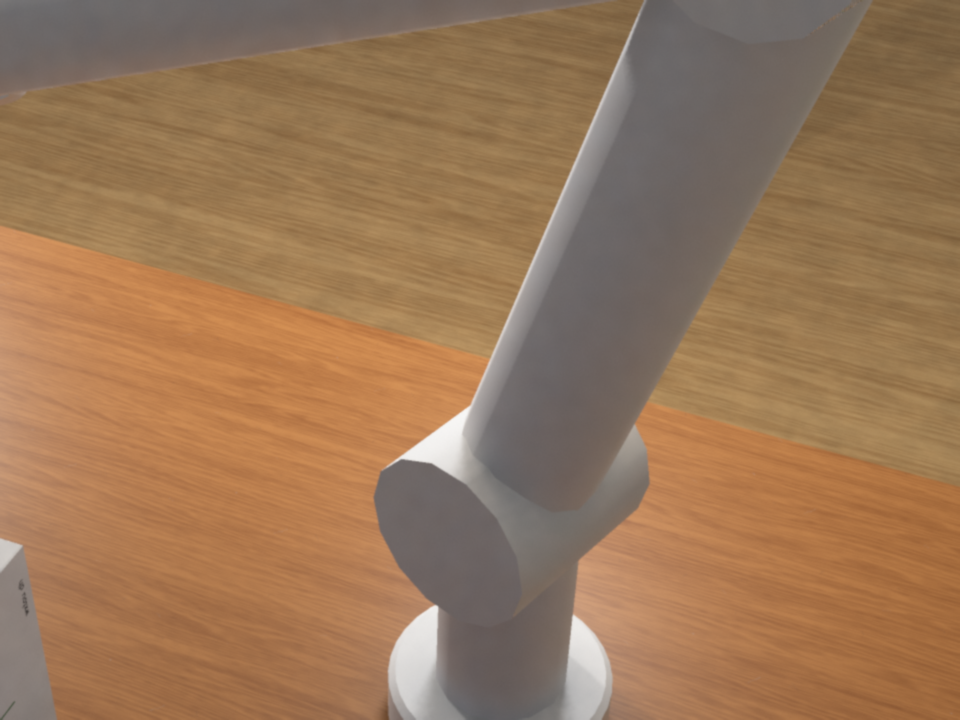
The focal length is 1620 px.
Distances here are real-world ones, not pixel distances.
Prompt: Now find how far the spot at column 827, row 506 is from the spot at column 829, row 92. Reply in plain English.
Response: Going straight from the spot at column 829, row 92 to the spot at column 827, row 506 covers 2371 millimeters.

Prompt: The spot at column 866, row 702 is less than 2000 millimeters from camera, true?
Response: Yes.

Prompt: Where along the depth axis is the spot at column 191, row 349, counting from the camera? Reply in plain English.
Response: Judging by eye, the spot at column 191, row 349 is 1189 millimeters from the camera.

